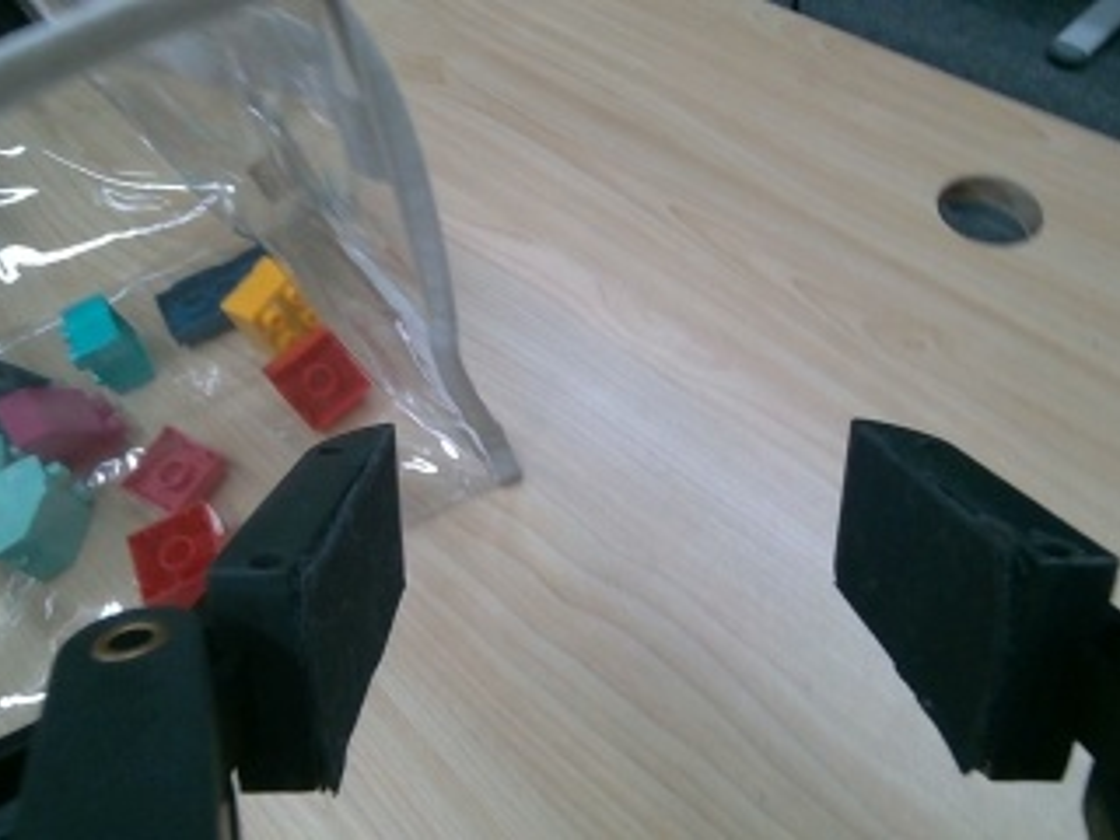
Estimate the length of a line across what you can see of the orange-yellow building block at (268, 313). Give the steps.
Physical span ≈ 2.9 cm
Endpoints: (247, 335), (294, 288)
Span in the image = √((294 − 247)² + (335 − 288)²) = 66 px
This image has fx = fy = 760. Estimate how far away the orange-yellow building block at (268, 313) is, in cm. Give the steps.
Depth = focal length × physical span ÷ span in the image = 760 × 2.9 ÷ 66 = 33.4 cm
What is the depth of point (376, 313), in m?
0.365
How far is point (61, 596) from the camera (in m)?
0.300
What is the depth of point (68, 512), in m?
0.304
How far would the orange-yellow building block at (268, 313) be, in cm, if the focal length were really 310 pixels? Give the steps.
Depth = focal length × physical span ÷ span in the image = 310 × 2.9 ÷ 66 = 13.6 cm
